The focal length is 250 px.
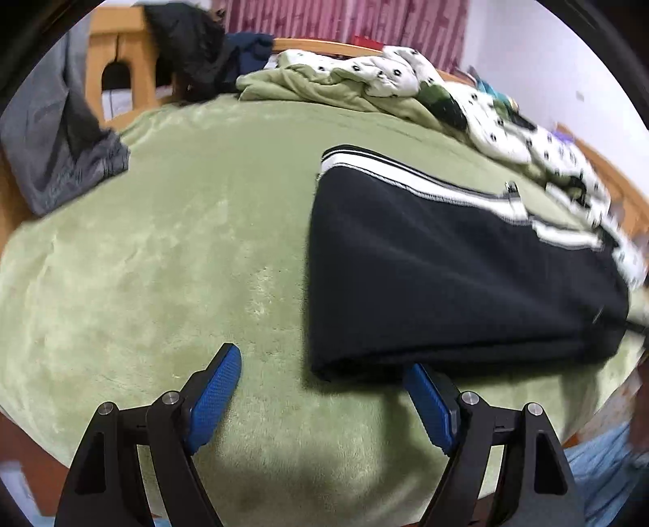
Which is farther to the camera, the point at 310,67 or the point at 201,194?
the point at 310,67

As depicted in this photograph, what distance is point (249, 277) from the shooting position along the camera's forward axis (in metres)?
0.156

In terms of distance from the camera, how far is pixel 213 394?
0.262 ft

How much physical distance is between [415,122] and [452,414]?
83.6 cm

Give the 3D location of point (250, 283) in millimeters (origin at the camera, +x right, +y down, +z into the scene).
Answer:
(-44, 1, 153)

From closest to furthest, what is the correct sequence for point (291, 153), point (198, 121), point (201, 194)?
point (201, 194) → point (291, 153) → point (198, 121)

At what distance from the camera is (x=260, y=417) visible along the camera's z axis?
0.102 meters

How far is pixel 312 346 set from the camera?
11.4cm

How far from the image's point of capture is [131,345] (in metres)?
0.110

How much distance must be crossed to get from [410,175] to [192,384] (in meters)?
0.261

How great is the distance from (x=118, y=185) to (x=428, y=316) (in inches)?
14.31

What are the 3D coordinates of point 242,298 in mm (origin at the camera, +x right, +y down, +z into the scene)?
(-46, 10, 144)

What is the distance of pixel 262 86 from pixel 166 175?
1.919ft

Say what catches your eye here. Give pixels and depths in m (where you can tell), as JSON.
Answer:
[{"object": "green bed cover", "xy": [162, 264], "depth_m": 0.152}, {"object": "black jacket", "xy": [191, 53]}, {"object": "spotted quilt", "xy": [507, 122]}, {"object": "grey garment", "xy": [61, 154]}]

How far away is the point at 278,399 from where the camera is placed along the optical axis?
0.109m

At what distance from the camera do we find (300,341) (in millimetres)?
131

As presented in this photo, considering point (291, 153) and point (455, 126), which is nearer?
point (291, 153)

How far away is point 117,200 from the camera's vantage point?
20.4 centimetres
